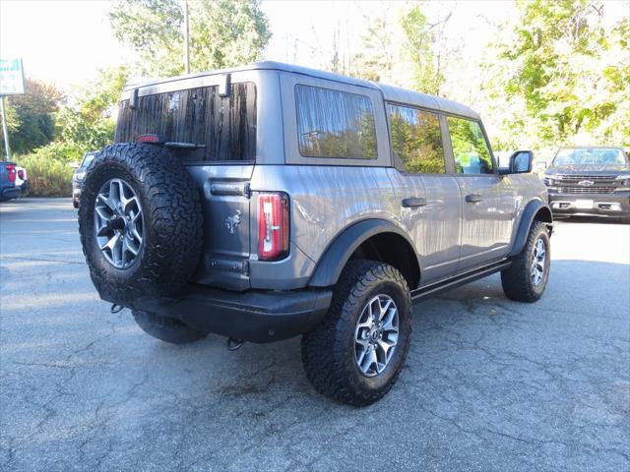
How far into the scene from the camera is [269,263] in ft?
8.41

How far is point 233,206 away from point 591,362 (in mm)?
2846

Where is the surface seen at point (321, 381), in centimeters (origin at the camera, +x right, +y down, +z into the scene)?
(4, 82, 284)

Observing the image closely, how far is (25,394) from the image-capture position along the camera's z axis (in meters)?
3.10

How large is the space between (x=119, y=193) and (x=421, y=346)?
99.5 inches

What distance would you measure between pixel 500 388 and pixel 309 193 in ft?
5.96

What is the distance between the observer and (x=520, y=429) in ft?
8.97

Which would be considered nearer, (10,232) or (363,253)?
(363,253)

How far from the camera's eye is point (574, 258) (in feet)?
24.8

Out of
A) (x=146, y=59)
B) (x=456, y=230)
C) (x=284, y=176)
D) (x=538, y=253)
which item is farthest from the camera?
(x=146, y=59)

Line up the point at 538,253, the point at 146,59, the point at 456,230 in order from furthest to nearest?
1. the point at 146,59
2. the point at 538,253
3. the point at 456,230

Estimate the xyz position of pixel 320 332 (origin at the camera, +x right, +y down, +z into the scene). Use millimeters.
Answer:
(30, 542, 2797)

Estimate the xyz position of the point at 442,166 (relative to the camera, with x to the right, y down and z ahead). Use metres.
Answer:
(0.99, -0.54, 3.87)

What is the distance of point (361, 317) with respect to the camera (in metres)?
2.98

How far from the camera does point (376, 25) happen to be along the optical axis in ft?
90.2

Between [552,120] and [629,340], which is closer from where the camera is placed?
[629,340]

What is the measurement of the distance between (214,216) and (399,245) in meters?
1.31

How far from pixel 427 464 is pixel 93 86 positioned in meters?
39.9

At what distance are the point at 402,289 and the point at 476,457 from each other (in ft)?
3.44

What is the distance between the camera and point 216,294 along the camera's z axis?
2729 millimetres

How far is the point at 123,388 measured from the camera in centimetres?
319

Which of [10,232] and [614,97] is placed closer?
[10,232]

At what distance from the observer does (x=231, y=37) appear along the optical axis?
3181 cm
